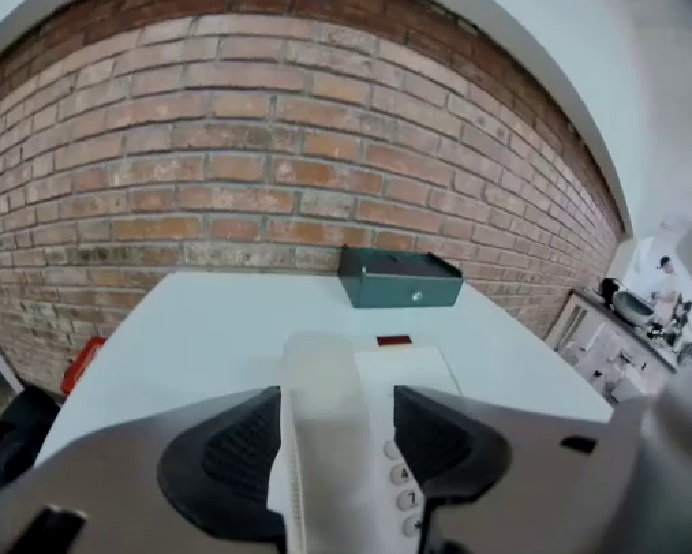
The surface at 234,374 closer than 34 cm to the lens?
Yes.
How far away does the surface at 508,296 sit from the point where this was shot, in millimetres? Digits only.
746
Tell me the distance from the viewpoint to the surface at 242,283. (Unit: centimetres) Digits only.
39.9
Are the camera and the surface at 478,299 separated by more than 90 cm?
No.
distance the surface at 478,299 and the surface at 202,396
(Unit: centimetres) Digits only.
61.2
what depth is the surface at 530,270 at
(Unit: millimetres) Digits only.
723
